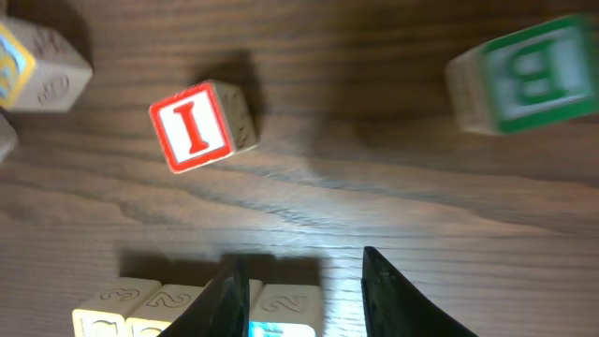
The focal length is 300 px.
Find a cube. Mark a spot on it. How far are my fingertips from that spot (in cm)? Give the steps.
Where the fingertips would meet: at (295, 278), depth ≈ 9.5 cm
Cube: at (522, 79), depth ≈ 9.5 cm
Forward = object depth - fingertip depth = 9.5 - 9.5 = 0.0 cm
Right of the fingertips ≈ 7.2 cm
Down from the fingertips ≈ -6.3 cm
Straight-line distance = √(forward² + right² + down²) = √(0.0² + 7.2² + (-6.3)²) = 9.6 cm
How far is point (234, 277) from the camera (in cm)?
8.2
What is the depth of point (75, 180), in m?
0.172
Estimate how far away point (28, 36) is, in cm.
13.7
